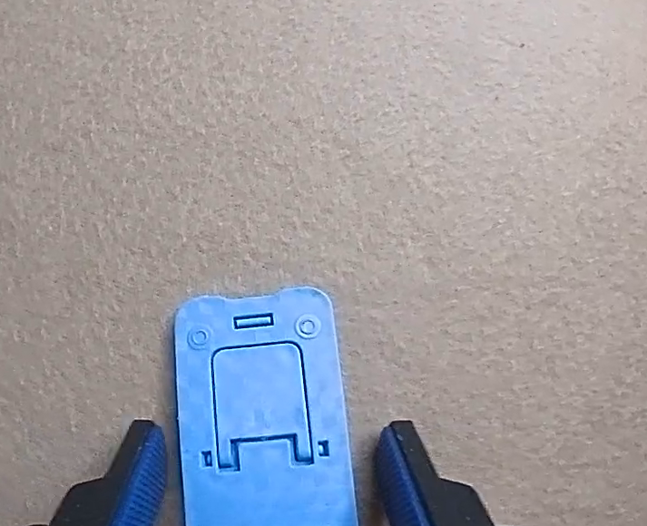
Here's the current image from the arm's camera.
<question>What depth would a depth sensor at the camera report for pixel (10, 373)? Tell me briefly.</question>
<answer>Roughly 4.9 inches from the viewpoint.</answer>
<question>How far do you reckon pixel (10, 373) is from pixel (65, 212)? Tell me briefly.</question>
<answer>About 1.7 inches apart.</answer>
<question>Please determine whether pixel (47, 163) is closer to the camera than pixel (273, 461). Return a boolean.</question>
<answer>False</answer>
